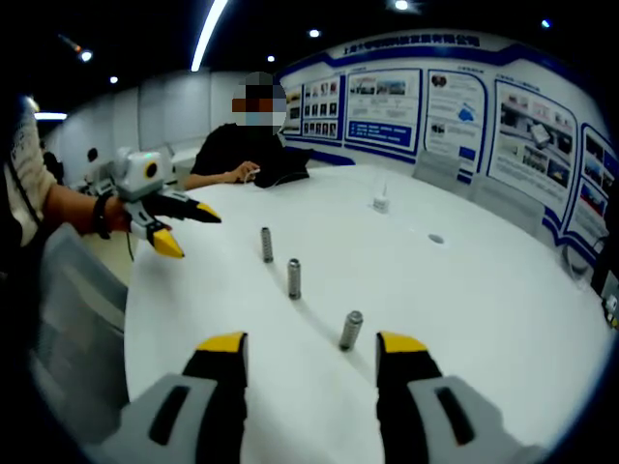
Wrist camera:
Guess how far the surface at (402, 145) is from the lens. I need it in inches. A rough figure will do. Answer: 79 inches
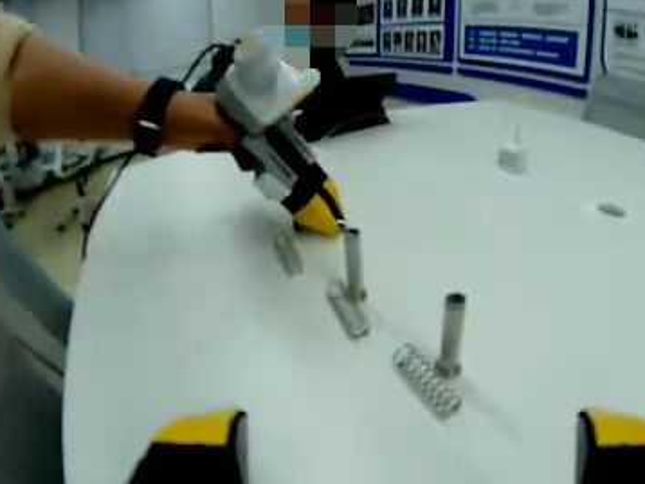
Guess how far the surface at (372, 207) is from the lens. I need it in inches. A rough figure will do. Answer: 17 inches
